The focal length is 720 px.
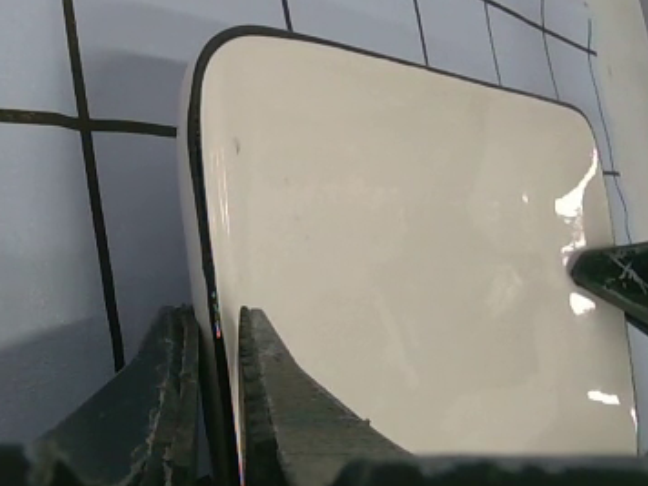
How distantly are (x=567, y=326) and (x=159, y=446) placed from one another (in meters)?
0.260

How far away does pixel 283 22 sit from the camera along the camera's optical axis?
0.214 m

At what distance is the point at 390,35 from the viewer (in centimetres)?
26.8

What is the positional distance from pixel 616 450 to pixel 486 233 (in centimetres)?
12.0

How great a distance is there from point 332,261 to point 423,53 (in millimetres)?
129

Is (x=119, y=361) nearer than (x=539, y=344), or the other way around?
(x=119, y=361)

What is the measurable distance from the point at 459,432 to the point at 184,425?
0.158m

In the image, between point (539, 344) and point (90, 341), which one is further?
point (539, 344)

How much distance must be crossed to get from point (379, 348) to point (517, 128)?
0.127m

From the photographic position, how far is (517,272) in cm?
28.4

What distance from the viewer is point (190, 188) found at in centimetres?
14.2

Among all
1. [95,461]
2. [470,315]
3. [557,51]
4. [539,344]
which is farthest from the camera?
[557,51]

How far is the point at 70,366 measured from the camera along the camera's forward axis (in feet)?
0.445

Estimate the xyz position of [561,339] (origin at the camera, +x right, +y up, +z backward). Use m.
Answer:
(0.095, -0.039, -0.303)

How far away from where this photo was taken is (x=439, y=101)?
0.805ft

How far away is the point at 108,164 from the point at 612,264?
0.785 ft

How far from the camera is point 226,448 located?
0.427 feet

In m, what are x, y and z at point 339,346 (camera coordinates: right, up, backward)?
(0.004, -0.027, -0.191)

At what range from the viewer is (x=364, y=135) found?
20.9cm

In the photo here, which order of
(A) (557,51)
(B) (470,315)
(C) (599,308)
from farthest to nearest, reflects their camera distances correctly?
(A) (557,51) > (C) (599,308) > (B) (470,315)

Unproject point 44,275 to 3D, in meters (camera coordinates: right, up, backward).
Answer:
(-0.055, -0.006, -0.135)

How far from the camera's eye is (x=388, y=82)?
21.9cm

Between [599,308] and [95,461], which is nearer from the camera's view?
[95,461]
